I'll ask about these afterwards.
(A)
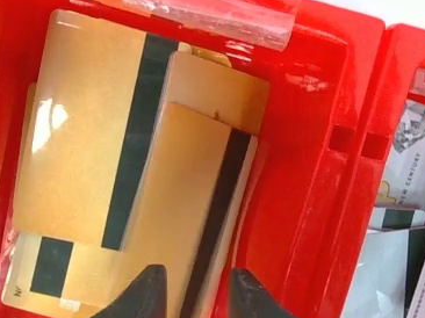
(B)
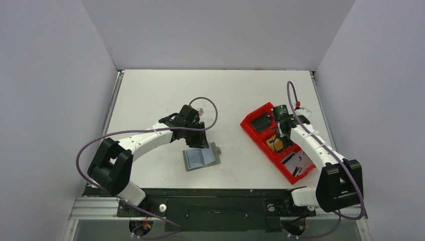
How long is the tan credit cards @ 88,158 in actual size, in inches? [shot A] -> Around 3.3 inches.
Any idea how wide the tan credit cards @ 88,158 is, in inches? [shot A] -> Around 1.8 inches.
